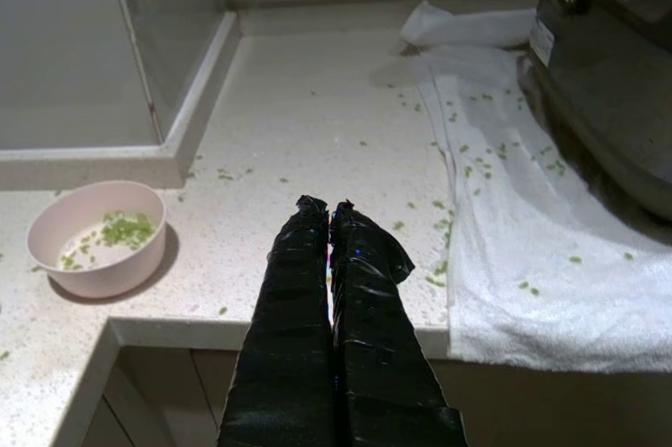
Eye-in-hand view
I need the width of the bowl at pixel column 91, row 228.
Around 4.7 in across.
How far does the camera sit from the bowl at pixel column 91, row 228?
I'd say 19.0 in.
